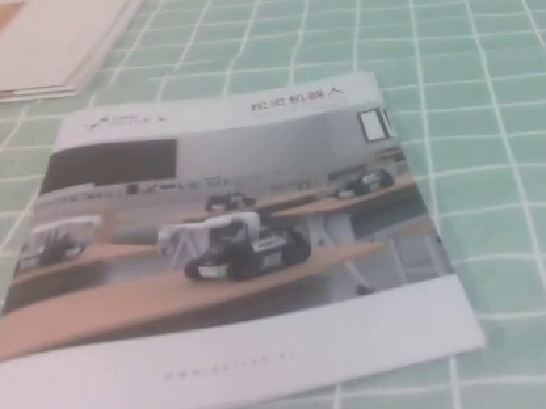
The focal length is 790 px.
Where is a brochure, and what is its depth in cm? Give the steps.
Position in the image: (235, 251)
Edges: (8, 293), (422, 200)
Span in the image = sqrt((422 - 8)**2 + (293 - 200)**2) = 424 px
Real span ~ 21.2 cm
Depth = focal length * real span / span in the image = 790 * 21.2 / 424 = 39.5 cm
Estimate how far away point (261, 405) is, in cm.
32.3
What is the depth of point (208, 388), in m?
0.33
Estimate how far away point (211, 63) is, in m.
0.62
